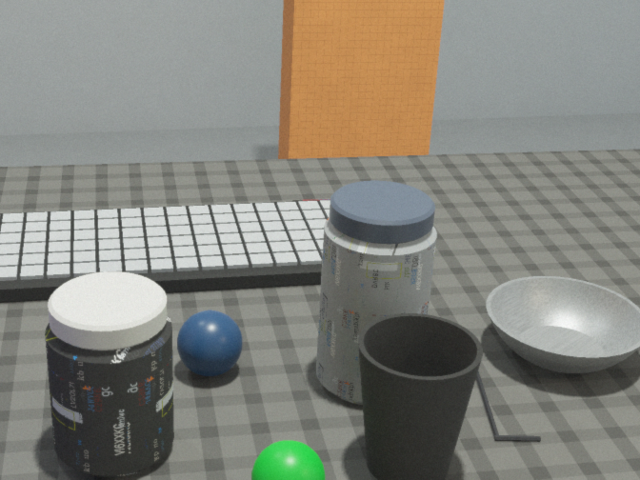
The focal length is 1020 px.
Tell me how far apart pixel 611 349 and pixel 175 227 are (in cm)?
35.1

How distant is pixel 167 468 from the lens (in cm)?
58.4

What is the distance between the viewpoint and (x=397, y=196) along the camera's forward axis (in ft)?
2.04

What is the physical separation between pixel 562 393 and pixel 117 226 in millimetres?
374

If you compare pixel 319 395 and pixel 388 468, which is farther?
pixel 319 395

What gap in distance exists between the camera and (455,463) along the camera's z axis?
60.1 cm

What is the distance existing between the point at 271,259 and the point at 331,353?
17.0cm

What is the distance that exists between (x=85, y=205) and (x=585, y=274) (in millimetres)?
430

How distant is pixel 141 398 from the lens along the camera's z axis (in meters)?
0.55

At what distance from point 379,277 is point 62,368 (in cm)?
18.8

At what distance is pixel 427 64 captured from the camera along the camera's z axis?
2.12 m

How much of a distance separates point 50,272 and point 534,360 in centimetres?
35.2

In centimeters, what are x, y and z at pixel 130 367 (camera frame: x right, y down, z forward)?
(-10.0, 6.7, 53.9)

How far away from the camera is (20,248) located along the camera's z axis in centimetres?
78.9

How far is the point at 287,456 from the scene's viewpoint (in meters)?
0.54

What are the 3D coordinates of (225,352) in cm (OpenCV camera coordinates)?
(-6.0, 7.2, 64.8)

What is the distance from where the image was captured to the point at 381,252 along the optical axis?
0.60 m

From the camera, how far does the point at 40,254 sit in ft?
2.54

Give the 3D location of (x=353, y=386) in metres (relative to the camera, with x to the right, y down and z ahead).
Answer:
(0.021, 0.091, 0.638)
